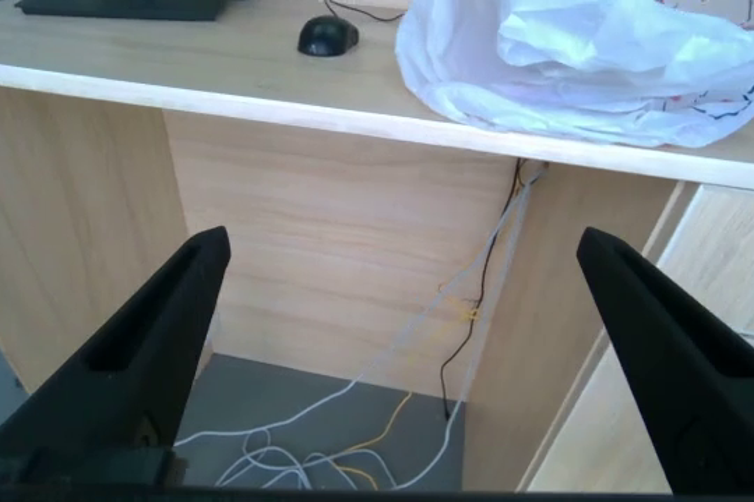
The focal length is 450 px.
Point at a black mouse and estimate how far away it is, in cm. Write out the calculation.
Position in the image: (328, 35)
Endpoints: (300, 36), (358, 36)
Size in pixels = 358 − 300 = 58 px
Actual size ≈ 5.7 cm
Depth = focal length × actual size ÷ size in pixels = 450 × 5.7 ÷ 58 = 44.2 cm
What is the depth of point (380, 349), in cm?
107.7
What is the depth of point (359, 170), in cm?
80.9
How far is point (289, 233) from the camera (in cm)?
92.5
